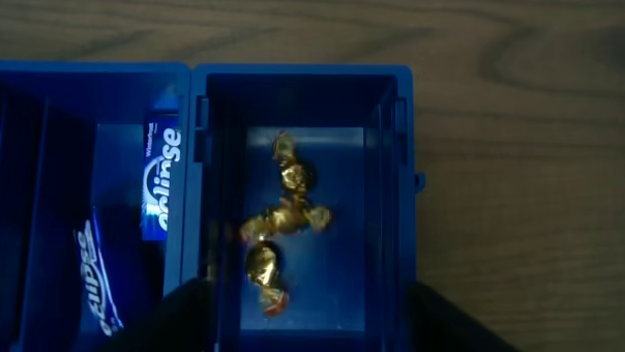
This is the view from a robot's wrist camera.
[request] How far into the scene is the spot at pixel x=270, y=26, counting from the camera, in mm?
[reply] Around 245 mm.
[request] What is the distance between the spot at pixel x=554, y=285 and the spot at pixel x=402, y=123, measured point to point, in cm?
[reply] It's about 17.4 cm.
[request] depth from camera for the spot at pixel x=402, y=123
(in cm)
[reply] Its depth is about 15.2 cm.
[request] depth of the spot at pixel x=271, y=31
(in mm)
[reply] Maybe 245 mm.
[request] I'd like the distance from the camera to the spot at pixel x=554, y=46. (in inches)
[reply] Somewhere near 9.8 in.
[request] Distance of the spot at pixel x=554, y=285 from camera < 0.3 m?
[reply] Yes.
